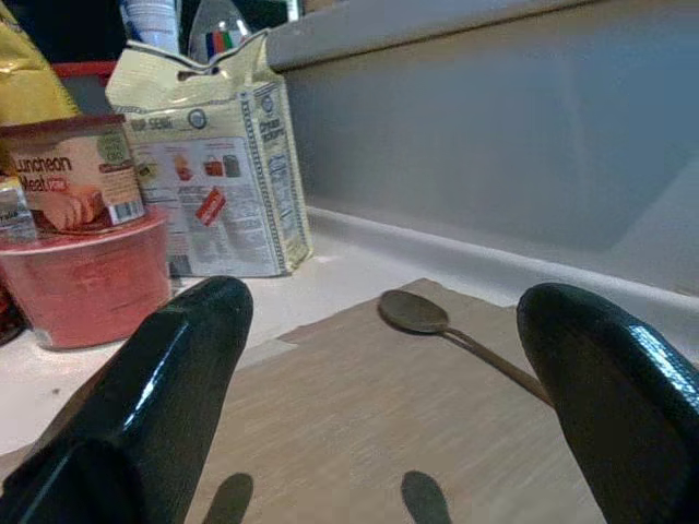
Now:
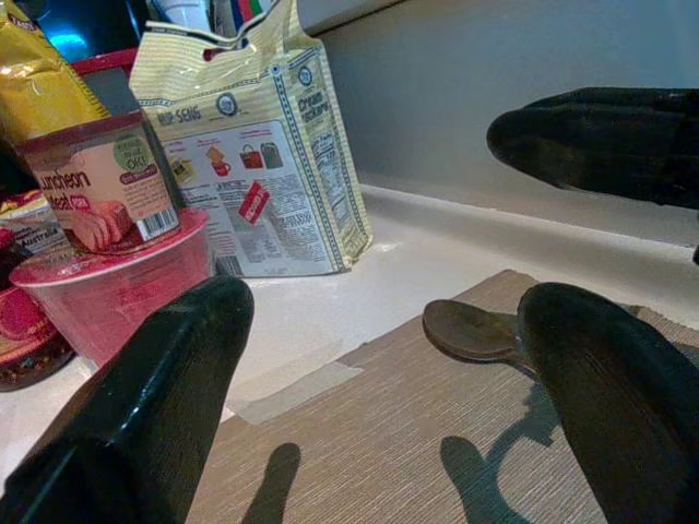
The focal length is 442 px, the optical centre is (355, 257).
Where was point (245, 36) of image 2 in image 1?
[216, 65]
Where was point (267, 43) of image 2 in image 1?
[237, 73]
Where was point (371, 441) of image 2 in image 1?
[302, 392]
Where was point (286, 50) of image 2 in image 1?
[253, 81]
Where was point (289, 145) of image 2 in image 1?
[249, 159]
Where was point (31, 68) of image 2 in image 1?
[16, 65]
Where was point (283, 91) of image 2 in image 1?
[248, 113]
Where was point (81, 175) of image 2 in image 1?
[64, 160]
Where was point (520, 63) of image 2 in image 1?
[439, 114]
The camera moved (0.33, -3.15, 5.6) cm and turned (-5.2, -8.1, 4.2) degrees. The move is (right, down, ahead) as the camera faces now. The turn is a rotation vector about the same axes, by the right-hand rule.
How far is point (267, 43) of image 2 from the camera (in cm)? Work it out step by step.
Same point in image 1: (237, 73)
Lens distortion: small
With the camera's turn undone = (237, 73) rotated by (5.2, 8.1, -4.2) degrees = (284, 37)
Parallax in x = 284 − 267 = 17 px
Pixels from centre = 284 − 355 = -71 px
Depth = (focal length × move right − pixels from centre × move ahead) / parallax = (442 × 0.33 − (-71) × 5.6) / 17 = (145.86 − (-397.6)) / 17 = 543.46 / 17 = 32.0 cm
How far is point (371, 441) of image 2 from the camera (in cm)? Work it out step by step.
Same point in image 1: (302, 392)
Lens distortion: small
With the camera's turn undone = (302, 392) rotated by (5.2, 8.1, -4.2) degrees = (374, 350)
Parallax in y = 350 − 441 = -91 px
Pixels from centre = 350 − 257 = 93 px
Depth = (focal length × move down − pixels from centre × move ahead) / parallax = (442 × (-3.15) − 93 × 5.6) / (-91) = (-1392.3 − 520.8) / (-91) = -1913.1 / (-91) = 21.0 cm
